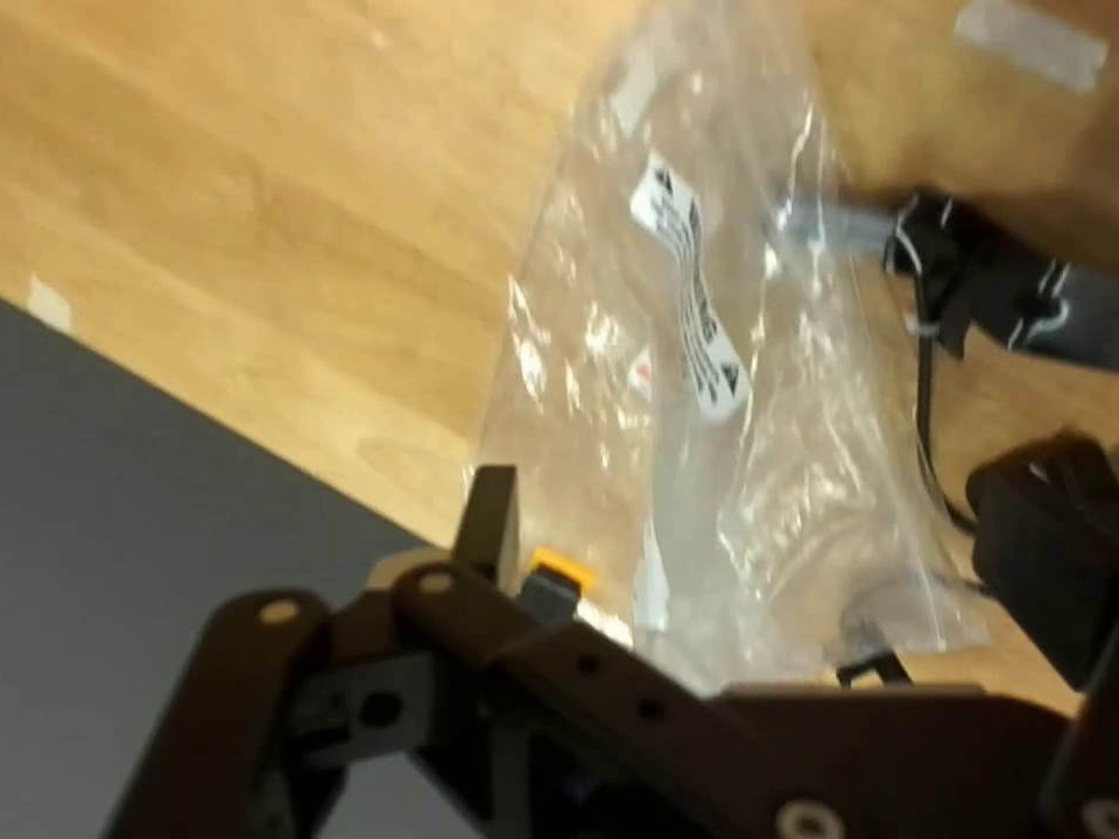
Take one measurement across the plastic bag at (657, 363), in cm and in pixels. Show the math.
Physical size ~ 16.7 cm
Endpoints: (490, 406), (892, 303)
Apparent size = sqrt((892 - 490)**2 + (406 - 303)**2) = 415 px
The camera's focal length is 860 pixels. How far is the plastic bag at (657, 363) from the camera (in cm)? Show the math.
Distance from the camera = focal length * physical size / apparent size = 860 * 16.7 / 415 = 34.6 cm
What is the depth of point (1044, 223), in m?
0.260
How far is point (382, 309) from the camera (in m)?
0.360
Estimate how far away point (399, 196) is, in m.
0.329
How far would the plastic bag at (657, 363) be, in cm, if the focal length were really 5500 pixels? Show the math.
Distance from the camera = focal length * physical size / apparent size = 5500 * 16.7 / 415 = 221.3 cm
